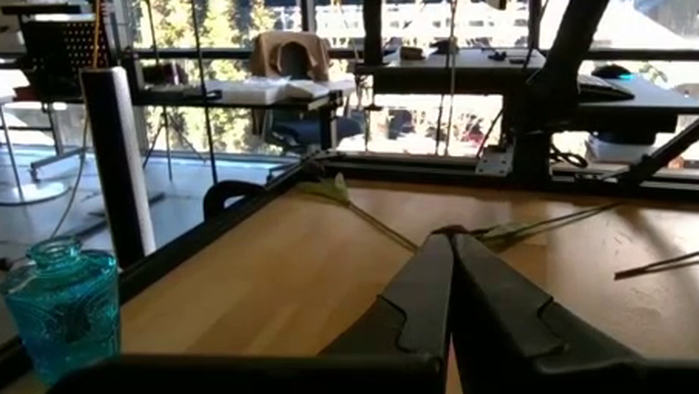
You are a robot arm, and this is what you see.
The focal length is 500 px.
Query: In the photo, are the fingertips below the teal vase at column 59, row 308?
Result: no
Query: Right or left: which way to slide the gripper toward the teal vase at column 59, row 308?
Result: left
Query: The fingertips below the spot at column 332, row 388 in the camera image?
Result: no
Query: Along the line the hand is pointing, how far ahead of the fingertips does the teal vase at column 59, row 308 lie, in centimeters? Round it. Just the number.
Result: 19
